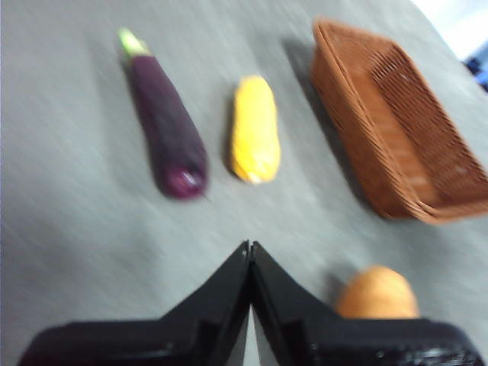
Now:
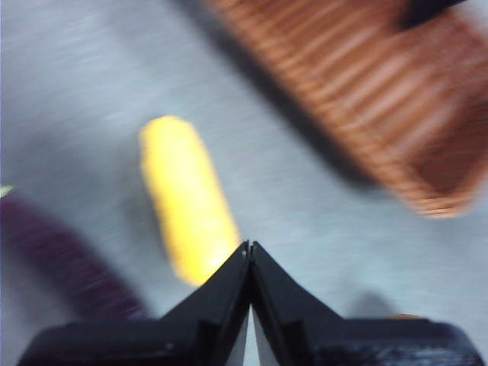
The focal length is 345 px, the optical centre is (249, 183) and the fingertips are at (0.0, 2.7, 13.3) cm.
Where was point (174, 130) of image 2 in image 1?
[261, 85]
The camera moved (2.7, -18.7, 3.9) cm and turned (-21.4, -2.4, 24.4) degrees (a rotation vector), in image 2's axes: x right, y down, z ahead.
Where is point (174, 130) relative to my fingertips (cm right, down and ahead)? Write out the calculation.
Same point in image 1: (261, 85)
Lens distortion: small
Without the rotation = (261, 85) rotated by (21.4, 2.4, -24.4) degrees = (198, -73)
Parallax in y = -73 - 130 = -203 px
Pixels from centre = -73 - 183 = -256 px
Depth = (focal length * move down - pixels from centre * move ahead) / parallax = (345 * (-18.7) - (-256) * 3.9) / (-203) = (-6451.5 - (-998.4)) / (-203) = -5453.1 / (-203) = 26.9 cm
Right of the camera = (x - centre x) * depth / focal length = (174 - 249) * 26.9 / 345 = -5.8 cm
Down from the camera = (y - centre y) * depth / focal length = (130 - 183) * 26.9 / 345 = -4.1 cm
From the fingertips = (right, down, depth) - fingertips = (-5.8, -4.1, 26.9) - (0.0, 2.7, 13.3) = (-5.8, -6.8, 13.6) cm
Between the fingers? no
